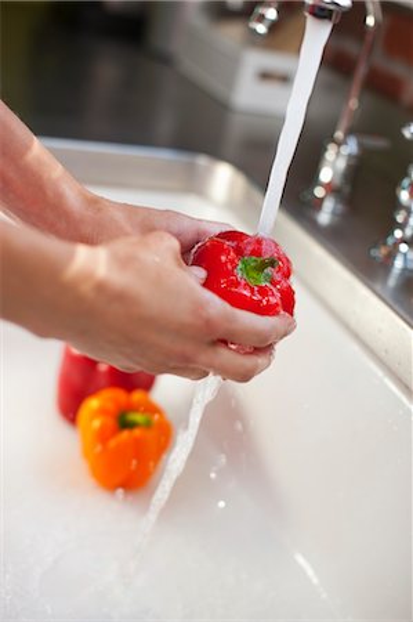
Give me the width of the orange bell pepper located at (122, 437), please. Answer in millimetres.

79

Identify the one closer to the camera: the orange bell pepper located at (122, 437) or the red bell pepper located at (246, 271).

red bell pepper

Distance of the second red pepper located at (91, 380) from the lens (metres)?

1.252

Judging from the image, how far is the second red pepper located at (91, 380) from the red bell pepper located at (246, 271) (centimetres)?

37.2

